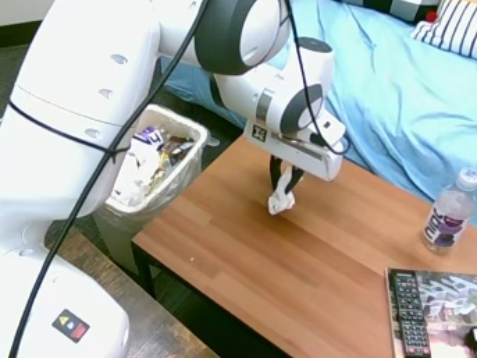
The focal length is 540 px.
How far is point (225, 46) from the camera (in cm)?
46.9
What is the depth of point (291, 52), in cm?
89.6
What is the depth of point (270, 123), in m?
0.87
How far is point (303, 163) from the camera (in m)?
1.03
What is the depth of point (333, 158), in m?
0.97
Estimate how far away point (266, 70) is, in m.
0.88
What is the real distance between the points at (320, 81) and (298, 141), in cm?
14.5
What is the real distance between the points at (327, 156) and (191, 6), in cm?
56.9
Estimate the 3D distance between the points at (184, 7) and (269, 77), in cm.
41.0
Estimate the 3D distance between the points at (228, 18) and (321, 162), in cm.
58.6
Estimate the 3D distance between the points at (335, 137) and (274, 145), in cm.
13.5
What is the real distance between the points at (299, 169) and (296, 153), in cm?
4.0
